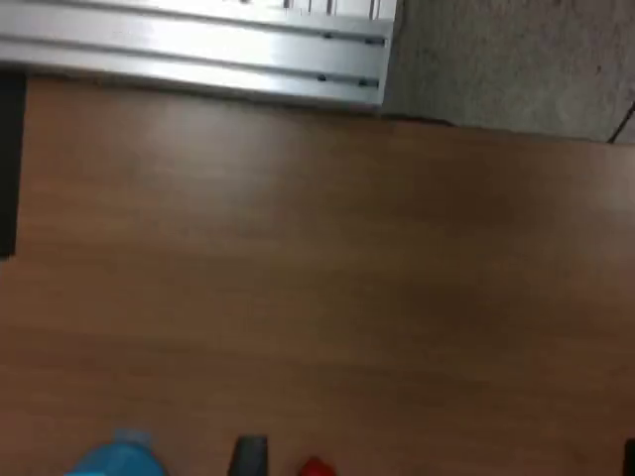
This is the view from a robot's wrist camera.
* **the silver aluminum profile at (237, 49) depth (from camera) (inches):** 16.8
